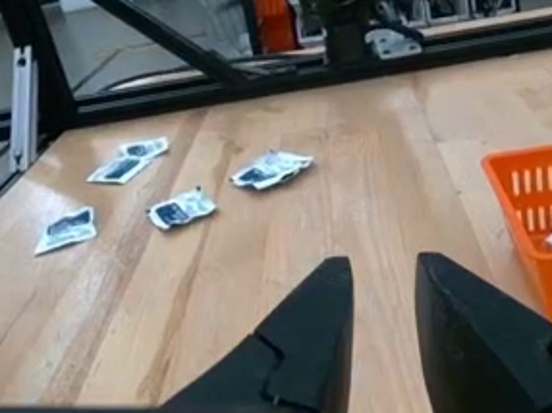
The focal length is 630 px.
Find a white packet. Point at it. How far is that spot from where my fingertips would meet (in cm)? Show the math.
Where the fingertips would meet: pixel (376, 277), depth ≈ 10.9 cm
White packet: pixel (190, 205), depth ≈ 50.9 cm
Ahead = object depth − fingertip depth = 50.9 − 10.9 = 40.0 cm
Right of the fingertips ≈ -11.3 cm
Down from the fingertips ≈ 1.0 cm
Distance = √(ahead² + right² + down²) = √(40.0² + (-11.3)² + 1.0²) = 41.6 cm
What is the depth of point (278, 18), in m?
3.104
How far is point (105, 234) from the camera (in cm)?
49.9
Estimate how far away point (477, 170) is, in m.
0.486
